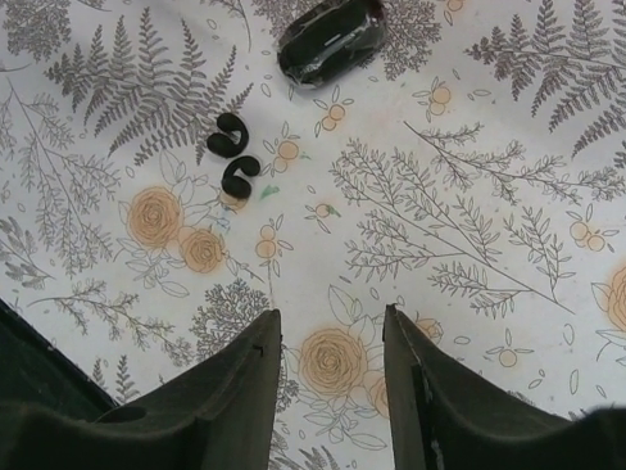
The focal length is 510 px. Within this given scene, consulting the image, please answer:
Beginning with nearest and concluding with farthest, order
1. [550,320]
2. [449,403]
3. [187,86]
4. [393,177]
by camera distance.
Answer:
[449,403]
[550,320]
[393,177]
[187,86]

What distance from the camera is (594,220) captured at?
25.7 cm

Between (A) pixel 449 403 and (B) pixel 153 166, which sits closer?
(A) pixel 449 403

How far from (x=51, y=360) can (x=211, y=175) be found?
0.171 meters

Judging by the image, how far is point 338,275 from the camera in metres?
0.294

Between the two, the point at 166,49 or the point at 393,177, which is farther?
the point at 166,49

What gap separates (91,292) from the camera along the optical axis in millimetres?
340

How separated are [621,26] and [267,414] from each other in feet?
0.892

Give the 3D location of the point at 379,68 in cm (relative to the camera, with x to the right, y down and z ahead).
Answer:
(3.9, -9.7, 29.7)

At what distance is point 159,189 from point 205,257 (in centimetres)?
5.6

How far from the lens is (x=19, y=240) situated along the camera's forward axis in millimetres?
360

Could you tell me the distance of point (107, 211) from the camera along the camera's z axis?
342 millimetres

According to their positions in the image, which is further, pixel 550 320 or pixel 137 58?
pixel 137 58

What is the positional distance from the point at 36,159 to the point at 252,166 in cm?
16.7

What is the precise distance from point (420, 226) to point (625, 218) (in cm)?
10.6

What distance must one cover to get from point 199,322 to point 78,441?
28.4 cm

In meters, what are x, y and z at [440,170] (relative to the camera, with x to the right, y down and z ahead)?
(0.072, -0.036, 0.281)

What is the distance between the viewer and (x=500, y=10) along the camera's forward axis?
279mm

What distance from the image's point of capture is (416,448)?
0.276 ft

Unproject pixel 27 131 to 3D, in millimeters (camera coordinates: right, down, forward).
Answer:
(-201, -73, 366)

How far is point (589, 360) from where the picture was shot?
9.90 inches

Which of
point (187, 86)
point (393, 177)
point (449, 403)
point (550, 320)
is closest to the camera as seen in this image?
point (449, 403)

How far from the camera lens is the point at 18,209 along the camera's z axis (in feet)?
1.191
